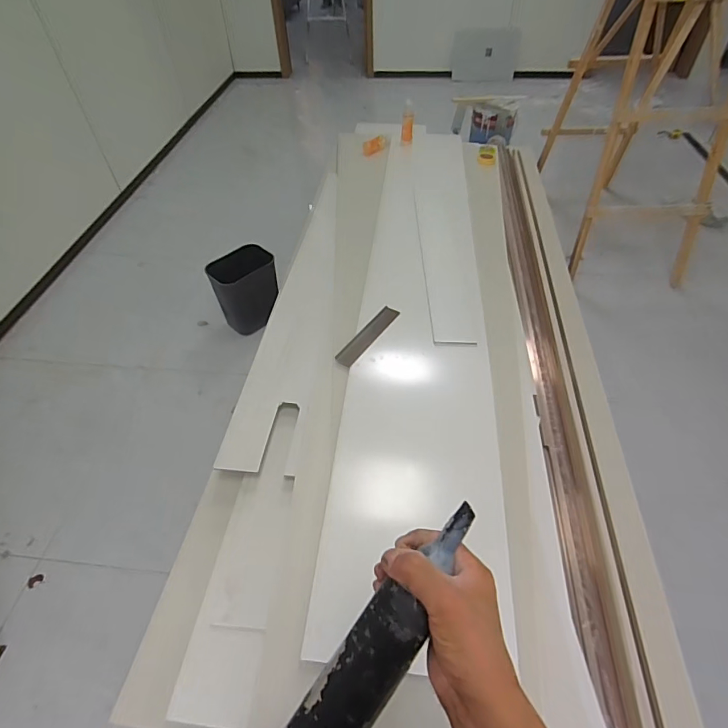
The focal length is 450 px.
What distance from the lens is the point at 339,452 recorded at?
1.188 m

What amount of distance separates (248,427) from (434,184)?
178.4 cm

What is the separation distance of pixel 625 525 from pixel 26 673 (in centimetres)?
169.3

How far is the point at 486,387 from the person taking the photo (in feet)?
4.503

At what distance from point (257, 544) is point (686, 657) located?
4.809 feet

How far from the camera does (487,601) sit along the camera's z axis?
0.343 meters

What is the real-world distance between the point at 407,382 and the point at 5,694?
4.543ft

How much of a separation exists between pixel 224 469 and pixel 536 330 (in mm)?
1228

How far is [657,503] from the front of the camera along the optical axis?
1801mm

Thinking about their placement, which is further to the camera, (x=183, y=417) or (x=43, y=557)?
(x=183, y=417)

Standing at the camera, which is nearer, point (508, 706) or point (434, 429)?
point (508, 706)

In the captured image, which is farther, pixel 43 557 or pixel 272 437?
pixel 43 557

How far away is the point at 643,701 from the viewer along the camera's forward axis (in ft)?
3.140

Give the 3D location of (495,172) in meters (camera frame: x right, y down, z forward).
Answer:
(0.758, -1.107, 2.613)

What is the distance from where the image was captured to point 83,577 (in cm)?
141.3

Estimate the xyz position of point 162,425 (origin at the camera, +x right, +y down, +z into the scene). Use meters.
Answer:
(-0.782, 0.240, 1.757)

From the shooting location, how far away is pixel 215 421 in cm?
179.6

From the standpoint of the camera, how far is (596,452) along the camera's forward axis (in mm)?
1371

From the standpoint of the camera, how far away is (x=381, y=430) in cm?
125.9

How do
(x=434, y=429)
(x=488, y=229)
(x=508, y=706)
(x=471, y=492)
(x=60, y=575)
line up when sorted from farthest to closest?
(x=488, y=229) > (x=60, y=575) > (x=434, y=429) > (x=471, y=492) > (x=508, y=706)

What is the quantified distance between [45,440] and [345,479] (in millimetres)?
1291

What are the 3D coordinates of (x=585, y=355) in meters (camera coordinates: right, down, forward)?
(0.814, -0.030, 1.665)

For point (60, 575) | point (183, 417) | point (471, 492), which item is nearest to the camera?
point (471, 492)
